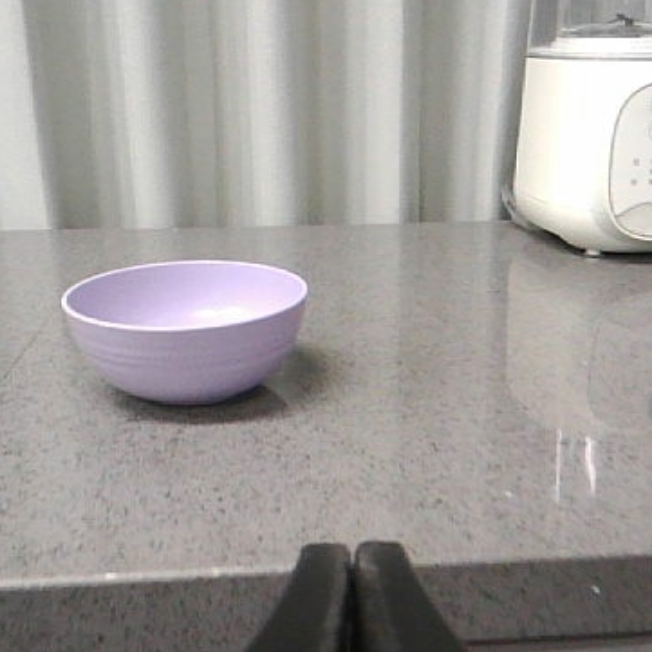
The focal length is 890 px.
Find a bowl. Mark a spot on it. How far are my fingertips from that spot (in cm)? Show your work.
Where the fingertips would meet: pixel (355, 607), depth ≈ 12.0 cm
Bowl: pixel (185, 331), depth ≈ 43.6 cm
Ahead = object depth − fingertip depth = 43.6 − 12.0 = 31.6 cm
Right of the fingertips ≈ -8.3 cm
Down from the fingertips ≈ -5.6 cm
Distance = √(ahead² + right² + down²) = √(31.6² + (-8.3)² + (-5.6)²) = 33.1 cm
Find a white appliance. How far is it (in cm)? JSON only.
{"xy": [651, 114], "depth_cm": 71.8}
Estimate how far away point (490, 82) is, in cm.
91.4
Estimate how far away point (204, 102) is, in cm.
91.5
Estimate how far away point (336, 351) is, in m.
0.575
